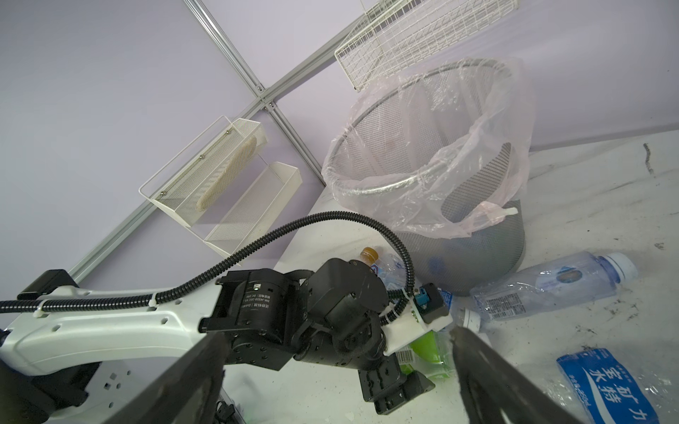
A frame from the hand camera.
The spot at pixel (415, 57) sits twenty inches from the camera.
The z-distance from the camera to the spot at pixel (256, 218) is thirty-one inches.
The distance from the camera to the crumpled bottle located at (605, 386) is nine inches.
